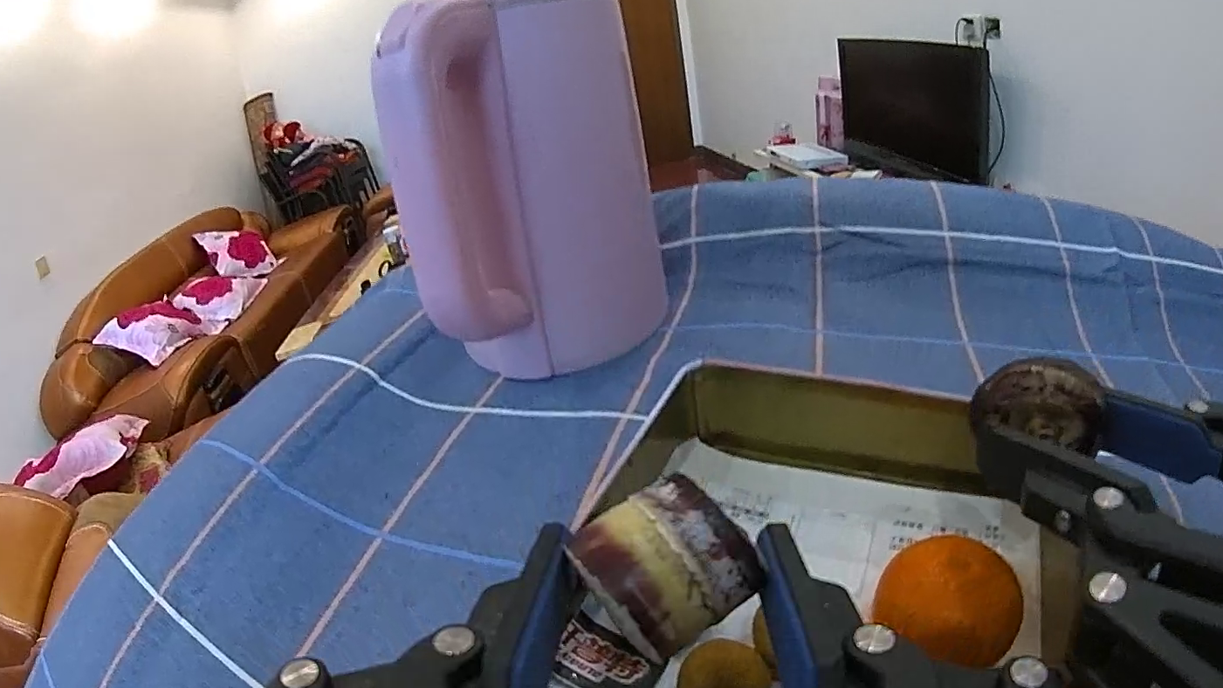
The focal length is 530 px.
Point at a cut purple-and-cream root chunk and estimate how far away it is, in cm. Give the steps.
Location: (666, 580)
Endpoints: (603, 607), (730, 518)
Size in the image = √((730 − 603)² + (607 − 518)²) = 155 px
True size ≈ 2.9 cm
Distance from the camera = focal length × true size / size in the image = 530 × 2.9 / 155 = 9.9 cm
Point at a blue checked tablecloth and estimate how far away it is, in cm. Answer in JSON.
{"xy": [941, 278], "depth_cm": 30.4}
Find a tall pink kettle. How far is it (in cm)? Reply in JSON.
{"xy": [522, 182], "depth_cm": 23.4}
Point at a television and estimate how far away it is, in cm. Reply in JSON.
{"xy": [915, 108], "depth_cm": 142.1}
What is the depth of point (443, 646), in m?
0.073
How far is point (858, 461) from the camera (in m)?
0.206
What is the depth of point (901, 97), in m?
1.456
